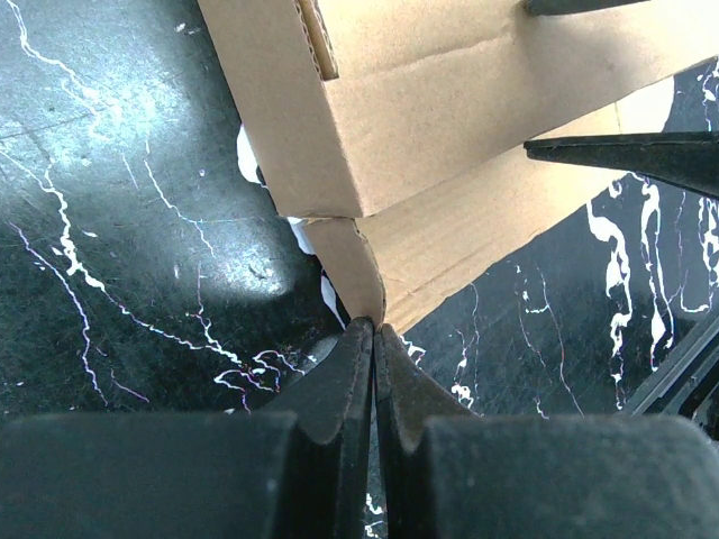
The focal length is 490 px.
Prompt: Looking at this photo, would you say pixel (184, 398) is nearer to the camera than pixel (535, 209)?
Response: Yes

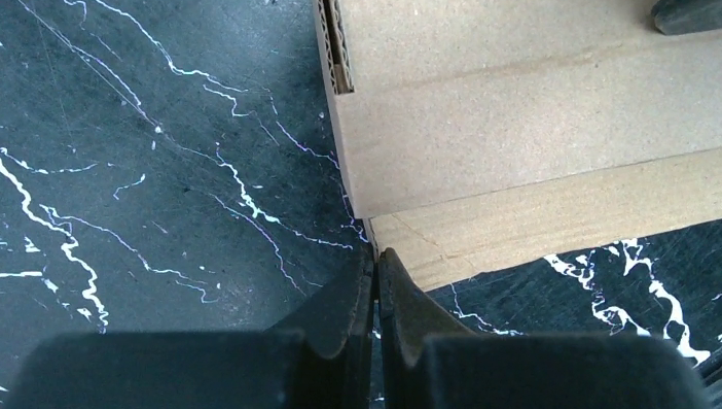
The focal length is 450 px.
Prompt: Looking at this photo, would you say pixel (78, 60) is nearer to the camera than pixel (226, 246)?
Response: Yes

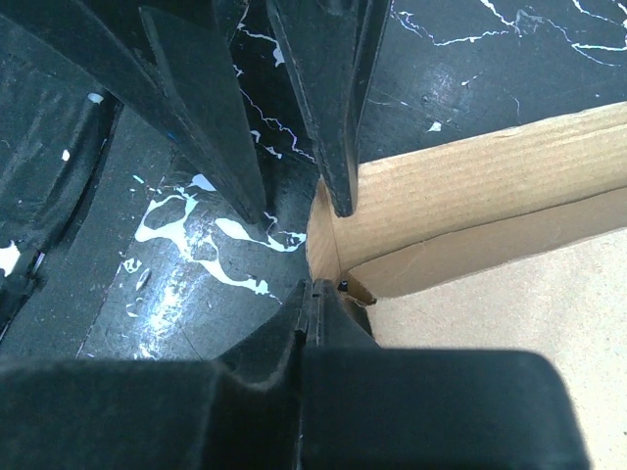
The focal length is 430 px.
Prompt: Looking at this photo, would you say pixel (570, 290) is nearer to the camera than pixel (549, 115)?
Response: Yes

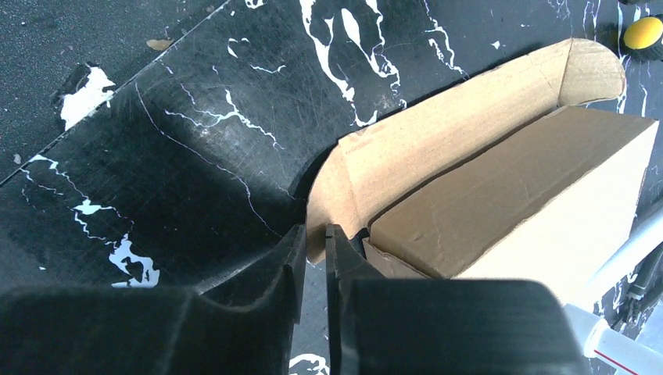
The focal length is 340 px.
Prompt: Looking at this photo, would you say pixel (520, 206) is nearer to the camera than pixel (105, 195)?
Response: No

